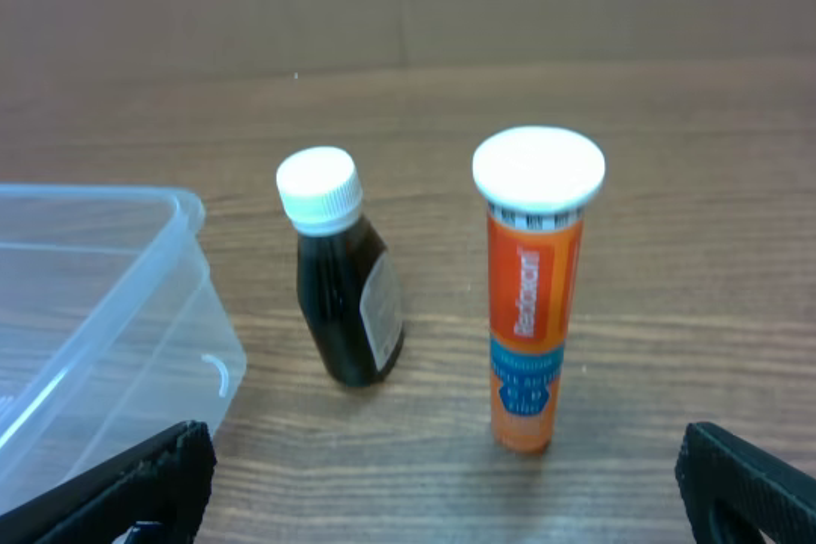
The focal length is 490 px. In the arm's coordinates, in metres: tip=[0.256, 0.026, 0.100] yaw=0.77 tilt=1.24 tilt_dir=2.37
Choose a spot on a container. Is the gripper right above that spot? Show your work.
Container: at (151, 352)
Where the gripper would land: below the picture
Error right in the picture ≈ -0.113 m
Error up in the picture ≈ 0.066 m
Picture right, in the arm's axes = (cos(yaw), sin(yaw)) = (cos(0.77), sin(0.77)) = (0.718, 0.696)
Picture up, in the arm's axes = (-sin(yaw), cos(yaw)) = (-0.696, 0.718)
Move = error right × picture right + error up × picture up = -0.113 × (0.718, 0.696) + 0.066 × (-0.696, 0.718) = (-0.127, -0.031) m
Goal = tip + move = (0.256, 0.026) + (-0.127, -0.031) = (0.129, -0.005) m
Length of the move = √((-0.127)² + (-0.031)²) = 0.131 m
Lined up (within 0.02 m)? 0.131 ≥ 0.02, so no
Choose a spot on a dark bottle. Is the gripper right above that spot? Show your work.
Dark bottle: at (349, 301)
Where the gripper would land: below the picture
Error right in the picture ≈ -0.041 m
Error up in the picture ≈ 0.093 m
Picture right, in the arm's axes = (cos(yaw), sin(yaw)) = (cos(0.77), sin(0.77)) = (0.718, 0.696)
Picture up, in the arm's axes = (-sin(yaw), cos(yaw)) = (-0.696, 0.718)
Move = error right × picture right + error up × picture up = -0.041 × (0.718, 0.696) + 0.093 × (-0.696, 0.718) = (-0.094, 0.038) m
Goal = tip + move = (0.256, 0.026) + (-0.094, 0.038) = (0.162, 0.064) m
Length of the move = √((-0.094)² + 0.038²) = 0.101 m
Lined up (within 0.02 m)? 0.101 ≥ 0.02, so no
